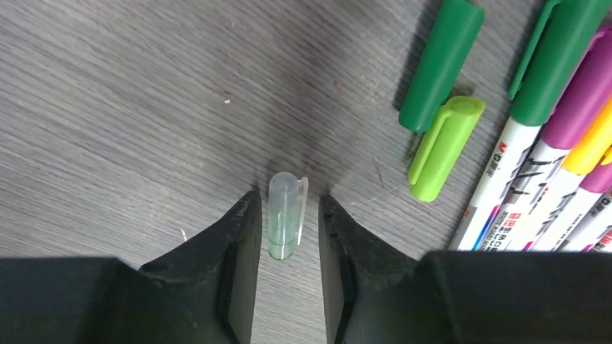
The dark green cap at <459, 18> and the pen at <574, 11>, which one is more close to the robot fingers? The dark green cap
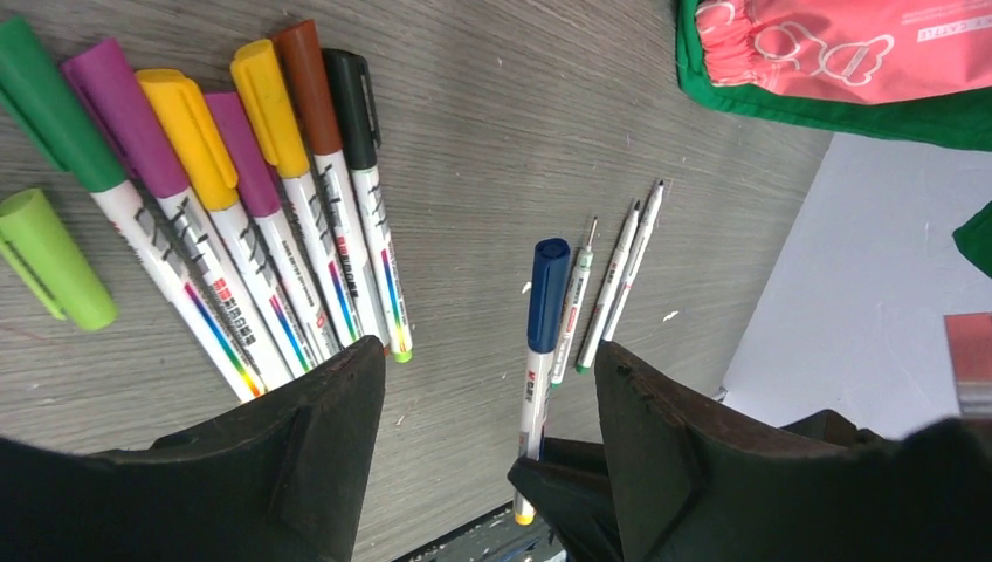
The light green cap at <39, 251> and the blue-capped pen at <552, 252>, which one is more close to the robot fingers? The blue-capped pen
